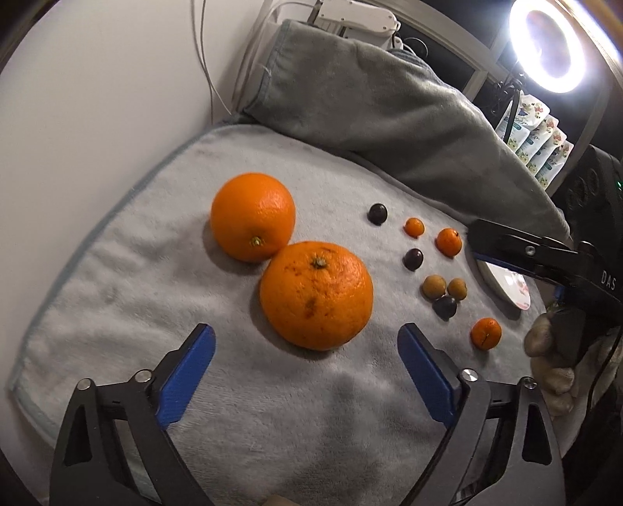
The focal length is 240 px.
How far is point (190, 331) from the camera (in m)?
0.13
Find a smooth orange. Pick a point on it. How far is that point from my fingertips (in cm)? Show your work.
Where the fingertips would meet: at (306, 320), depth ≈ 13.1 cm
Smooth orange: at (316, 292), depth ≈ 12.7 cm
Ahead = object depth − fingertip depth = 12.7 − 13.1 = -0.4 cm
Right of the fingertips ≈ 0.6 cm
Down from the fingertips ≈ -1.7 cm
Straight-line distance = √(ahead² + right² + down²) = √((-0.4)² + 0.6² + (-1.7)²) = 1.8 cm
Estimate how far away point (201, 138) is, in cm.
26.7
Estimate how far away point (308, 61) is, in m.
0.27
